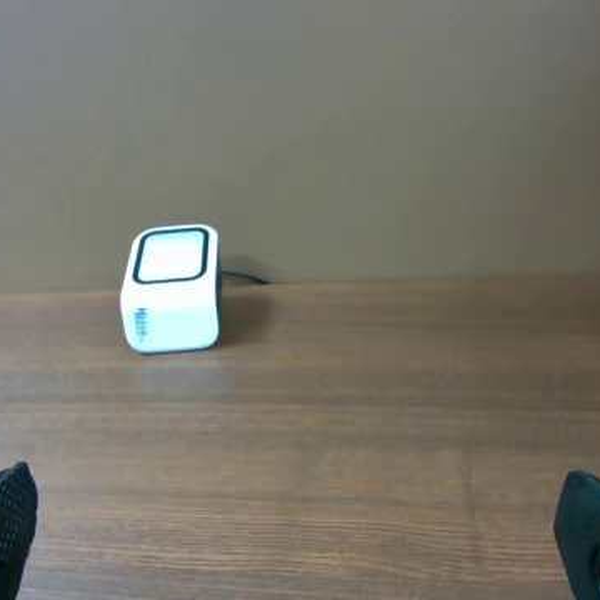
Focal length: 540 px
what's the forward distance to the white barcode scanner located at [170, 290] from the fingertips along the gripper's axis
No need to be exact. -> Roughly 0.39 m
is the white barcode scanner located at [170, 290] more right than the gripper fingers -> No
